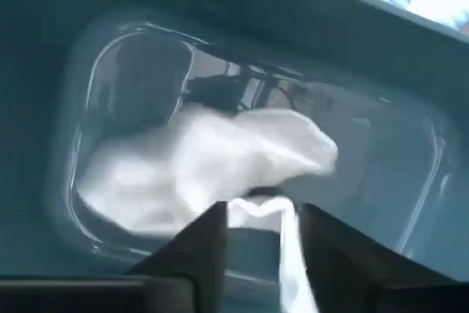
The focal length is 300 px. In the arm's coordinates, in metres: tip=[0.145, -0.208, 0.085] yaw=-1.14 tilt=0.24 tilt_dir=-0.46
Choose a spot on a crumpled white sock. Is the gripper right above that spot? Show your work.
Crumpled white sock: pixel (205, 164)
Where the gripper would land: (230, 177)
Error right in the image ≈ -0.014 m
Error up in the image ≈ 0.008 m
Image right, in the arm's axes = (cos(yaw), sin(yaw)) = (cos(-1.14), sin(-1.14)) = (0.418, -0.909)
Image up, in the arm's axes = (-sin(yaw), cos(yaw)) = (0.909, 0.418)
Move = error right · image right + error up · image up = -0.014 · (0.418, -0.909) + 0.008 · (0.909, 0.418) = (0.001, 0.016) m
Target = tip + move = (0.145, -0.208) + (0.001, 0.016) = (0.146, -0.192) m
Length of the move = √(0.001² + 0.016²) = 0.016 m
Lined up (within 0.02 m)? 0.016 < 0.02, so yes
